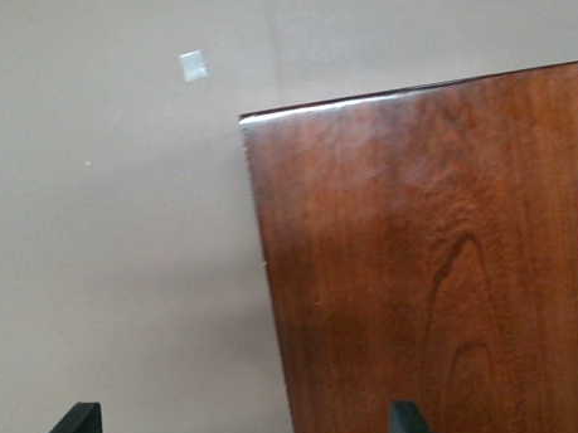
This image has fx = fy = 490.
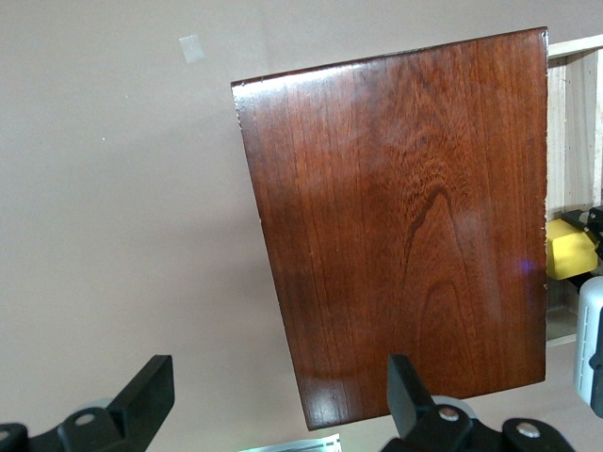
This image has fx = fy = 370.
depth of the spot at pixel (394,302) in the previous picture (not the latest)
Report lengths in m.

0.381

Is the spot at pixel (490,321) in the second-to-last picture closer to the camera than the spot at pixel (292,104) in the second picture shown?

No

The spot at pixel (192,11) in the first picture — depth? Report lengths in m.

0.544

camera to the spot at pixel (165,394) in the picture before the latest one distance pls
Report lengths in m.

0.610

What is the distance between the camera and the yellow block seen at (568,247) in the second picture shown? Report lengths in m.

0.390

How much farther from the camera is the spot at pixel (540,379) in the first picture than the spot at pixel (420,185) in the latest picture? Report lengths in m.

0.079

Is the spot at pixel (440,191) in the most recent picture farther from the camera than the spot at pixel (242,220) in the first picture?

No

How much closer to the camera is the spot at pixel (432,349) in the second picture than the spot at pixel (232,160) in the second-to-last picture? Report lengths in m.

0.210

